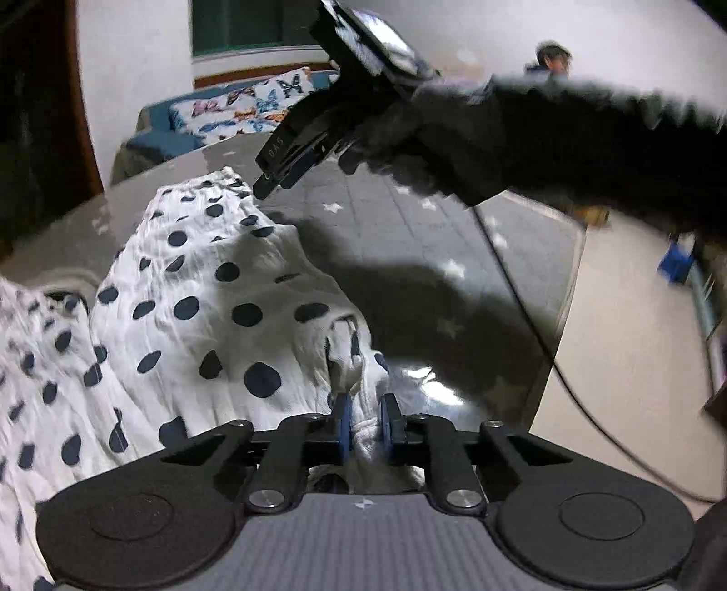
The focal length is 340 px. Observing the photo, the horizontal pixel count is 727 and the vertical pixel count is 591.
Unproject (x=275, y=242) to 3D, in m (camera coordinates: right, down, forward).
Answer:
(-0.077, -0.066, 0.281)

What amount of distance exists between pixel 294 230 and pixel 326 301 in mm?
116

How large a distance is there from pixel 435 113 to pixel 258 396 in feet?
0.668

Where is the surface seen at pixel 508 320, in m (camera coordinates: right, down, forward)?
(0.106, 0.001, 0.235)

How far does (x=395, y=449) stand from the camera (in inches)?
3.83

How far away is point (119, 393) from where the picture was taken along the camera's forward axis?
16.2 centimetres

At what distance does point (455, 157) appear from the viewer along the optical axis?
0.674ft

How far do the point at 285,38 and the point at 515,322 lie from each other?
12.089ft

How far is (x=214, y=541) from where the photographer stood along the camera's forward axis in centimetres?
4.5

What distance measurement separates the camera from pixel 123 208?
38.6 cm

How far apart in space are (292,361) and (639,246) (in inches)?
101.13

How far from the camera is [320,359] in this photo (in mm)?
178

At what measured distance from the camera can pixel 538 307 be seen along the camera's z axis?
0.247 meters

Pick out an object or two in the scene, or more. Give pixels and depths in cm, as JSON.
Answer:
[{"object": "table", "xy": [409, 237], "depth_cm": 31.4}, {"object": "polka-dot garment", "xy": [196, 291], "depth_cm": 23.6}]

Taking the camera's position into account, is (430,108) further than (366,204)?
No

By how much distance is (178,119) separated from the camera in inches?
61.06

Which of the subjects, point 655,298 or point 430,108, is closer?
point 430,108

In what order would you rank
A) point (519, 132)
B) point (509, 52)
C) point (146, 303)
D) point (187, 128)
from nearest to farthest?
point (519, 132) → point (146, 303) → point (187, 128) → point (509, 52)
